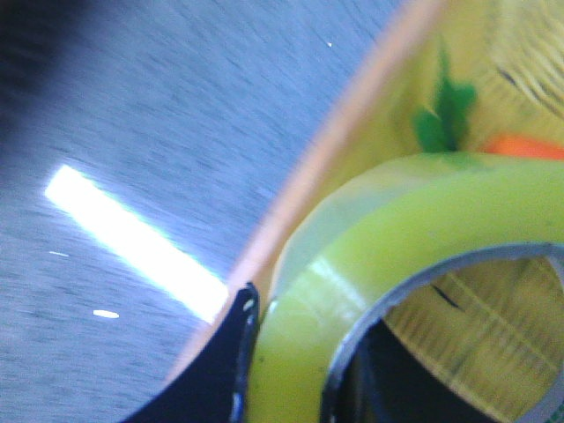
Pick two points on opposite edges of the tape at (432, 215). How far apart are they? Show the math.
True span ≈ 6.4 cm
Opposite edges: (252, 361), (542, 161)
Span in pixels = √((542 − 252)² + (361 − 161)²) = 352 px
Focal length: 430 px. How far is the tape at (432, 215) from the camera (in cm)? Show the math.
Distance = focal length × true span ÷ span in pixels = 430 × 6.4 ÷ 352 = 7.8 cm
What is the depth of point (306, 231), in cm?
9.6
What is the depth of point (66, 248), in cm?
24.4
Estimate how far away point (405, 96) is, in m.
0.181
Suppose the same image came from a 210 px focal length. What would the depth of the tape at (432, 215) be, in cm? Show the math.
Distance = focal length × true span ÷ span in pixels = 210 × 6.4 ÷ 352 = 3.8 cm
